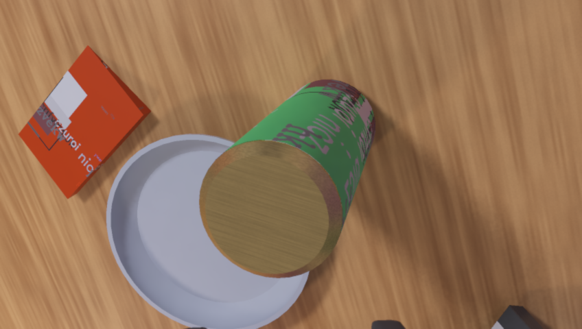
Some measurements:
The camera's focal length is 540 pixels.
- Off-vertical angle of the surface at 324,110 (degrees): 0°
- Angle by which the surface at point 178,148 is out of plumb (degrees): 52°
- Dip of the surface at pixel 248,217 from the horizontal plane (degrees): 0°
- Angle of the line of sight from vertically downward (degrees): 23°
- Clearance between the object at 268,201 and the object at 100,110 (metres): 0.086m
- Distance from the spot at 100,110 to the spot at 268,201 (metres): 0.193m
